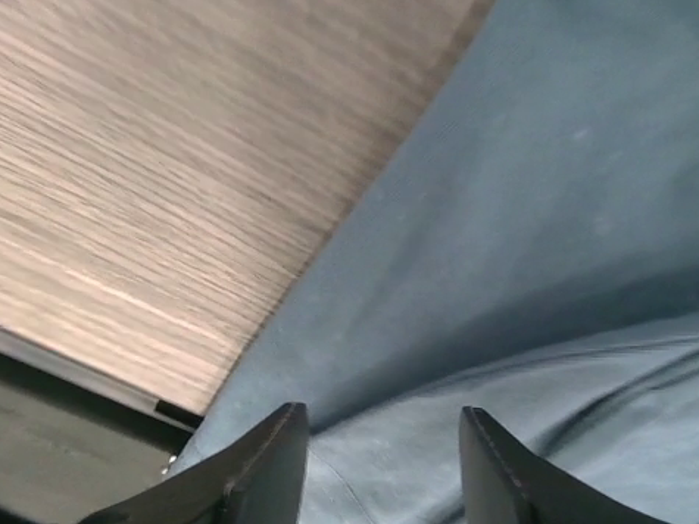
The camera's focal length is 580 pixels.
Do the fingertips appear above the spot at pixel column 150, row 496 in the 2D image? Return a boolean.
true
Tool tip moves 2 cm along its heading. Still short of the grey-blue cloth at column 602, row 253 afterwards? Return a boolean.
true
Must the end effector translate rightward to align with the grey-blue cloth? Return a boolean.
true
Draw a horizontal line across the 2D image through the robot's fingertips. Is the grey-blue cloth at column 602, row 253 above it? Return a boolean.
true
